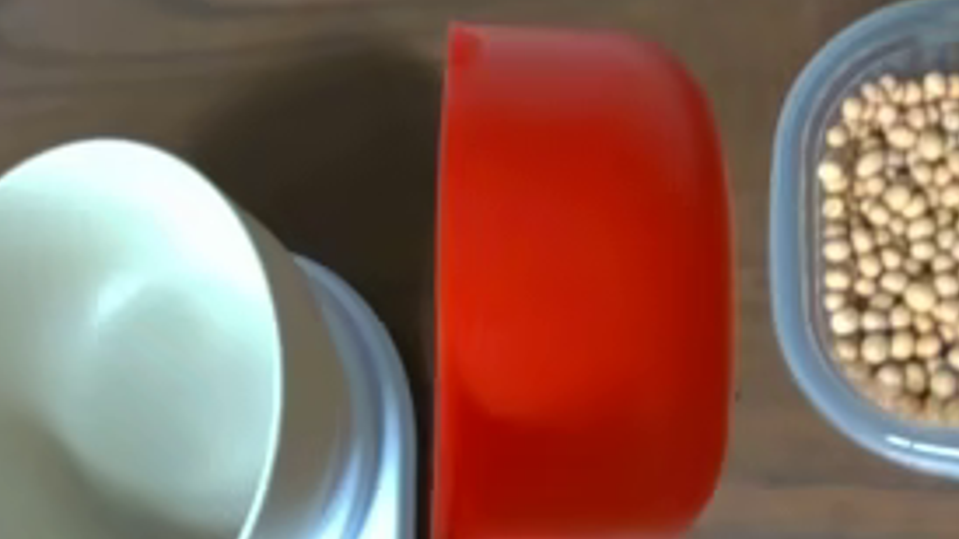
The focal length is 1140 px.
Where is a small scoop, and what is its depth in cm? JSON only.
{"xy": [586, 316], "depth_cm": 9.4}
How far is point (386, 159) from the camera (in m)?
0.431
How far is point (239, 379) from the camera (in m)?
0.395
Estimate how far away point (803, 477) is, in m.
0.337
